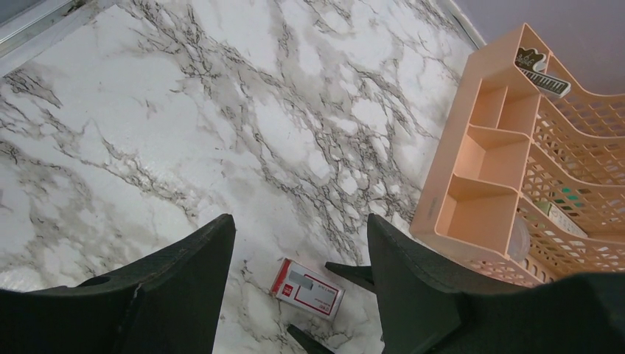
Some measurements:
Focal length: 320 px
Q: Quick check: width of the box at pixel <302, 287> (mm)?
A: 36
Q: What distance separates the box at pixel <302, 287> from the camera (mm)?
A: 314
